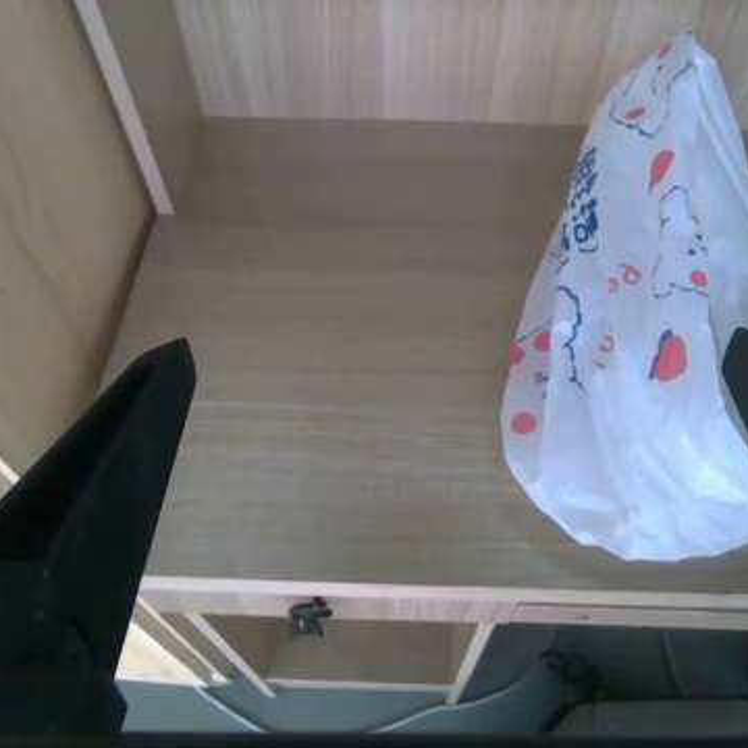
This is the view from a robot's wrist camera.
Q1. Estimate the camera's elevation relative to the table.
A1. 0.412 m

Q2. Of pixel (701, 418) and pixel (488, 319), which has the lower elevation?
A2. pixel (488, 319)

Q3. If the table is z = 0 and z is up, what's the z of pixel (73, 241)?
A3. 0.068 m

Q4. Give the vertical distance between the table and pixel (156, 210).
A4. 0.000 m

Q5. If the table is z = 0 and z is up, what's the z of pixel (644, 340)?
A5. 0.118 m

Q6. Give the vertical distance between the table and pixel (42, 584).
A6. 0.335 m

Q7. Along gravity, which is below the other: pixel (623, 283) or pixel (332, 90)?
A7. pixel (332, 90)

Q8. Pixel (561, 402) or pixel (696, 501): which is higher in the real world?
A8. pixel (696, 501)

